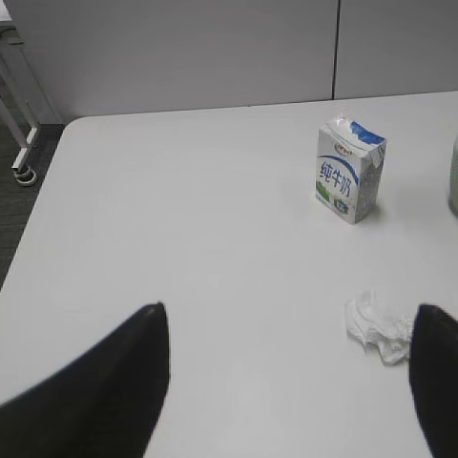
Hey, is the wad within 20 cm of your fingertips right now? No.
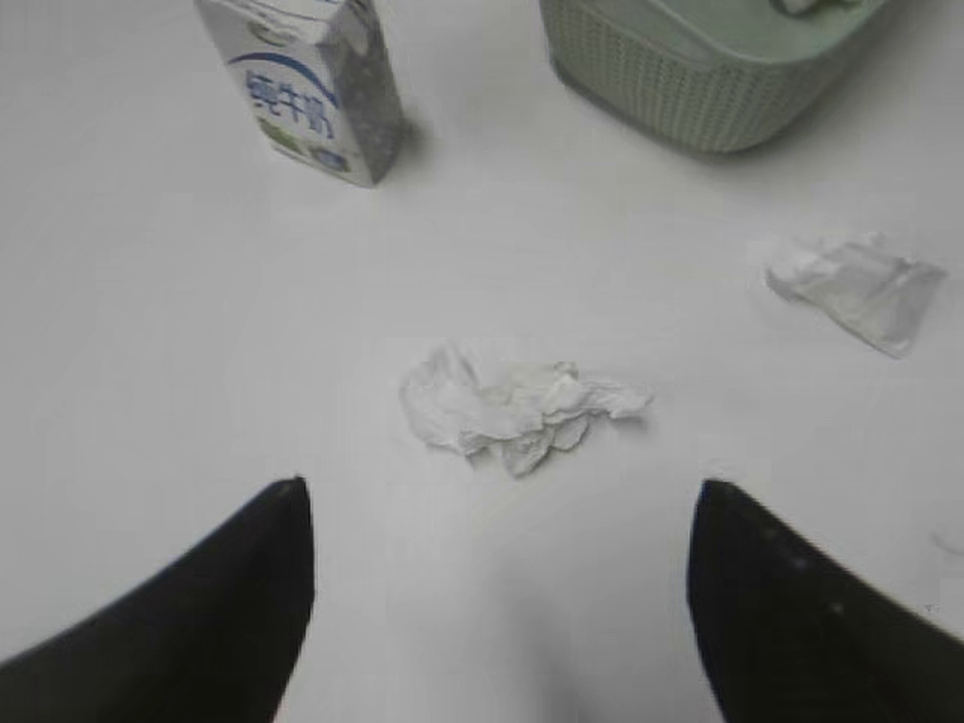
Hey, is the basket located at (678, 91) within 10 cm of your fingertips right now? No.
